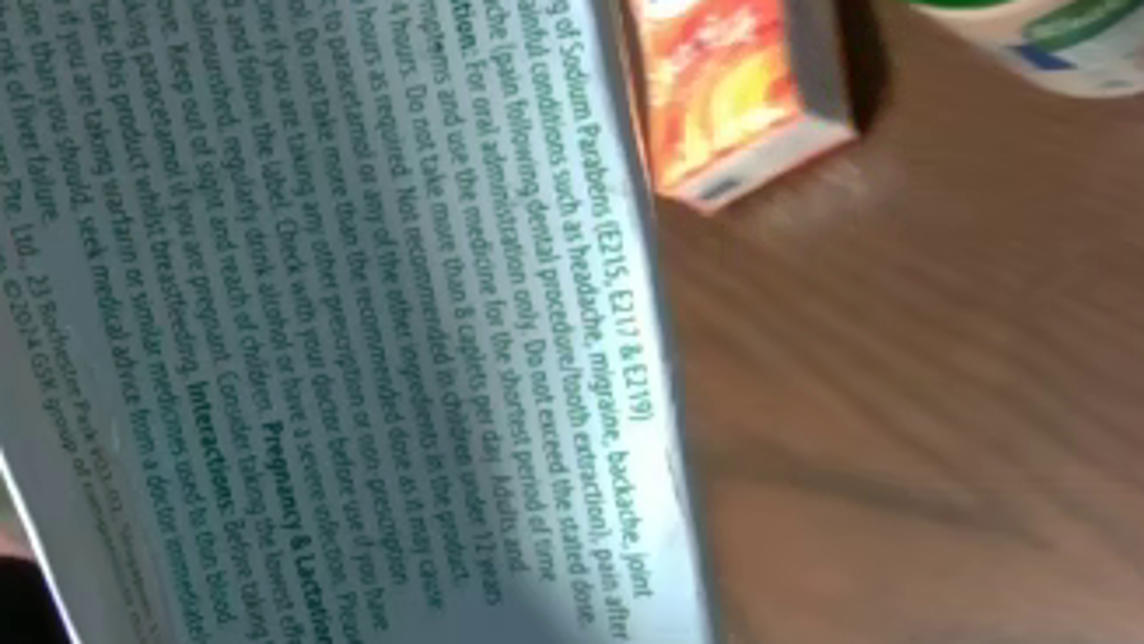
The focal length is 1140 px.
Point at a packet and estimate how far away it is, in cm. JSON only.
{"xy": [225, 19], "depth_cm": 6.8}
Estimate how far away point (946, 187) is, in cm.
28.1
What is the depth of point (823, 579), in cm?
29.4
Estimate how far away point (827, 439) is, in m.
0.299
